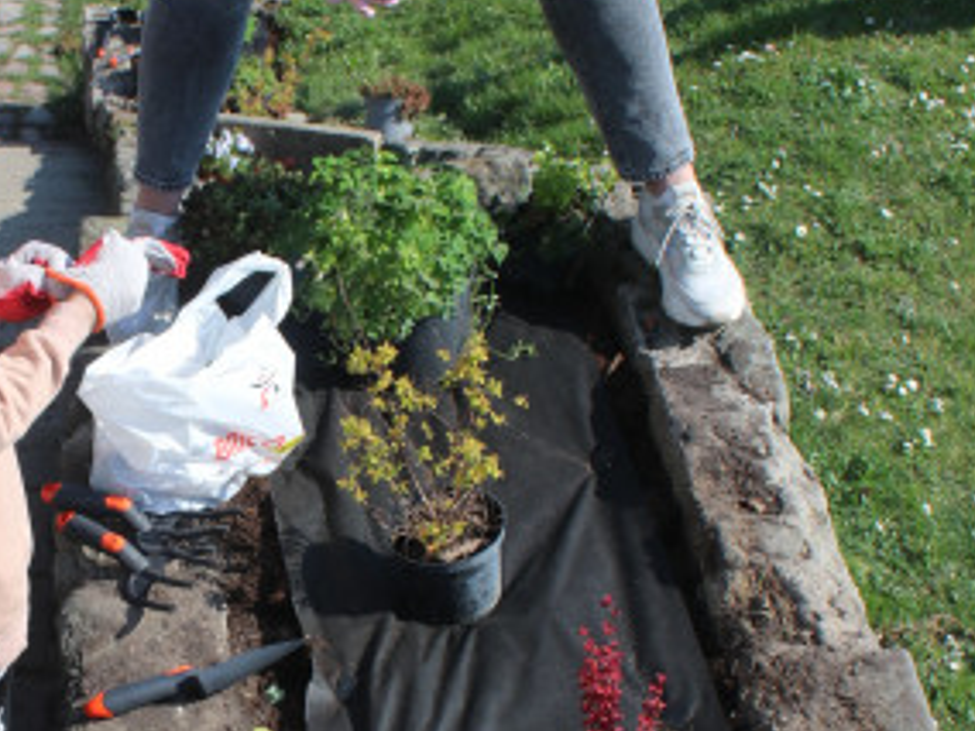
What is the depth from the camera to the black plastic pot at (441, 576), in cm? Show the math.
Edges: (487, 499), (487, 617)
Real size parallel to the image plane ≈ 23.5 cm
Size in pixels = 617 - 499 = 118 px
Focal length ≈ 2040 px
Depth = focal length × real size / size in pixels = 2040 × 23.5 / 118 = 406.3 cm
